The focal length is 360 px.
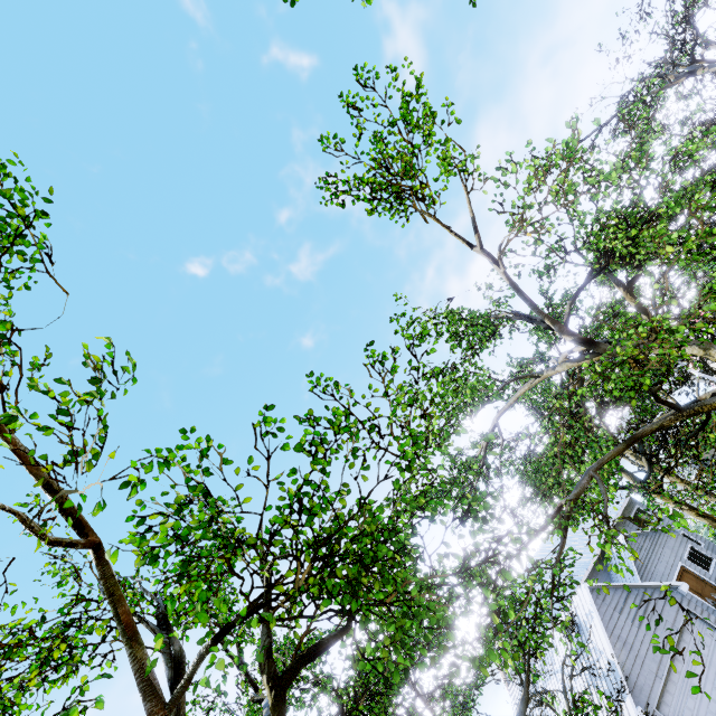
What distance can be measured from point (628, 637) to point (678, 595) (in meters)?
3.66

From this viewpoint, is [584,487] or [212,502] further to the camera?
[584,487]

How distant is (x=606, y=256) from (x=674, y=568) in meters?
24.7

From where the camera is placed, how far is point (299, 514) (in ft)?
16.3

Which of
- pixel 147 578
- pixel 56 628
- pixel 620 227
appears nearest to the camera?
pixel 56 628

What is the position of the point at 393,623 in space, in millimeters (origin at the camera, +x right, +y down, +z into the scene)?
(446, 3363, 4531)

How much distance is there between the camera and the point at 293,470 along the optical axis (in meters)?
4.86

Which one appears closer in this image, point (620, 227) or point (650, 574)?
point (620, 227)

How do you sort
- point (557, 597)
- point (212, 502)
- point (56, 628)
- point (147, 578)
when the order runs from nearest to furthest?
point (212, 502) < point (56, 628) < point (557, 597) < point (147, 578)

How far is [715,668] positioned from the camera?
15094 millimetres

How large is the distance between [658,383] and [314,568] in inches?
297

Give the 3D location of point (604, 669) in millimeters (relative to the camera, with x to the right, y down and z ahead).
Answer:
(10864, 13721, 15766)

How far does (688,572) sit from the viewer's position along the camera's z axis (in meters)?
22.5

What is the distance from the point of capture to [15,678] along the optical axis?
5.20 metres

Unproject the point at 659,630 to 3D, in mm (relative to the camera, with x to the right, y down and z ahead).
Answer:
(13593, 12282, 16141)

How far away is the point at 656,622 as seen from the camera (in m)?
5.46

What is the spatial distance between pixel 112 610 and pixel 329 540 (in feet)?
10.7

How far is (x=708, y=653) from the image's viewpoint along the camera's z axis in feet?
50.8

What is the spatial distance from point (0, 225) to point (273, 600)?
6856 mm

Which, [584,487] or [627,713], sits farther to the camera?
[627,713]

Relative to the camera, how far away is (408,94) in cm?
859

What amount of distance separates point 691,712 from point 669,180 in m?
19.8

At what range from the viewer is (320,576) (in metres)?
5.49
